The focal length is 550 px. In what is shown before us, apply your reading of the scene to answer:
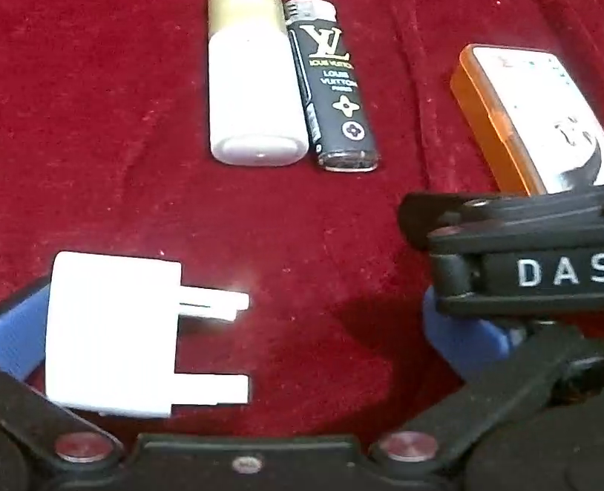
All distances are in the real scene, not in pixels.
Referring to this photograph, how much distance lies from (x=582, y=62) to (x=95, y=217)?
237mm

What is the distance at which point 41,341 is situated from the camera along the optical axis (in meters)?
0.112

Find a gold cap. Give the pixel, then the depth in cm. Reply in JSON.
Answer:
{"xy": [245, 4], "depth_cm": 19.0}

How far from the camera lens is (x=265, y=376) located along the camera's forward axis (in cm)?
14.1

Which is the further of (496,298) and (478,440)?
(496,298)

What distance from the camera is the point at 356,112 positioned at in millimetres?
188

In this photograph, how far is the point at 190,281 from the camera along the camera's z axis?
15.2 cm

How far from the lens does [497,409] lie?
0.073 meters

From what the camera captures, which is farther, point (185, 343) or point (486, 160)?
point (486, 160)

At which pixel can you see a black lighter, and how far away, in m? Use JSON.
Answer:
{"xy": [332, 85], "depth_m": 0.191}

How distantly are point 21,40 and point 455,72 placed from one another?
0.555 ft

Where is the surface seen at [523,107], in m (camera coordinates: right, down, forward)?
(0.085, -0.049, 0.194)

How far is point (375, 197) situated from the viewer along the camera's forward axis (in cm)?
18.1

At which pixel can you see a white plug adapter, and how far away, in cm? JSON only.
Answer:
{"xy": [116, 330], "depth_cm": 11.4}

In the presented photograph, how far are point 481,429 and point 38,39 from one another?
18.7 cm

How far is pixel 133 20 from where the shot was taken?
0.626 feet

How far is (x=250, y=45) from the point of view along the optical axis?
181mm

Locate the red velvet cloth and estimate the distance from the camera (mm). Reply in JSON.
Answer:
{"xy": [22, 41], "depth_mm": 173}

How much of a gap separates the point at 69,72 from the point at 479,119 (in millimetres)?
152

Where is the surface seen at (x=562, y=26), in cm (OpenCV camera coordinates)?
(14.1, -11.0, 25.7)

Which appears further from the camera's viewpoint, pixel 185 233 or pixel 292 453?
pixel 185 233
